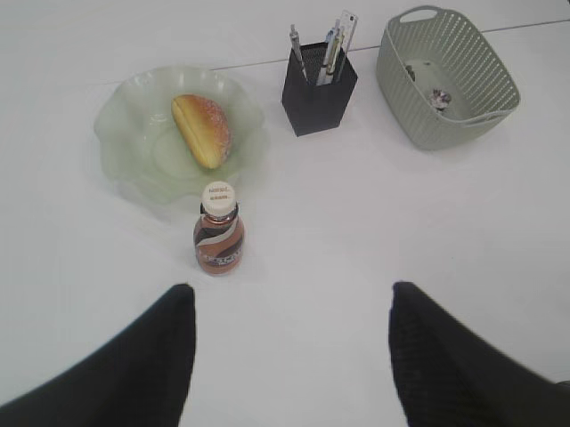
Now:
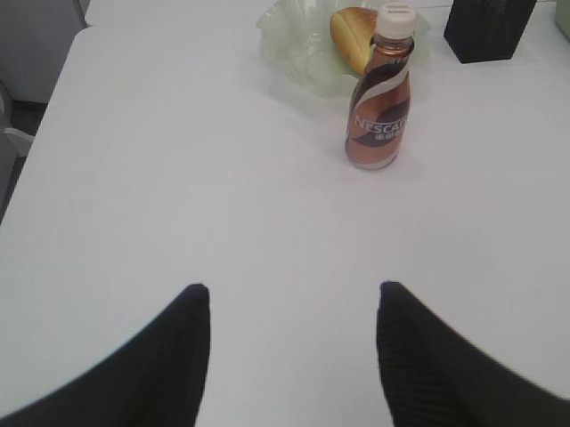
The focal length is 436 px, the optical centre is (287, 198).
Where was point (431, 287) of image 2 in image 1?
[271, 389]
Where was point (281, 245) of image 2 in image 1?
hidden
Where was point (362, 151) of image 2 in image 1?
[211, 268]
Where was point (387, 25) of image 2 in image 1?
[212, 210]
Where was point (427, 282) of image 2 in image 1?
[268, 385]
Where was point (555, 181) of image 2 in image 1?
[366, 262]
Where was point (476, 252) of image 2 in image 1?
[305, 347]
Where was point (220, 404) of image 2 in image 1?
out of view
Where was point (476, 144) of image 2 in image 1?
[307, 232]
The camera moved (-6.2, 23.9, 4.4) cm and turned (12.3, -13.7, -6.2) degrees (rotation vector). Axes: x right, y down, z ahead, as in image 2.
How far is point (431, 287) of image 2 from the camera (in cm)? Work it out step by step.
Match in image 1: (271, 389)
Lens distortion: small
With the camera's turn undone = (271, 389) rotated by (-12.3, 13.7, 6.2) degrees = (352, 521)
Parallax in y = 521 - 287 = 234 px
Pixels from centre = 521 - 198 = 323 px
Depth = (focal length * move down - pixels from centre * move ahead) / parallax = (436 * 23.9 - 323 * 4.4) / 234 = (10420.4 - 1421.2) / 234 = 8999.2 / 234 = 38.5 cm
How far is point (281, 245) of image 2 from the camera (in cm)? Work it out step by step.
Match in image 1: hidden, so can't triangulate
Depth ~ 41.4 cm
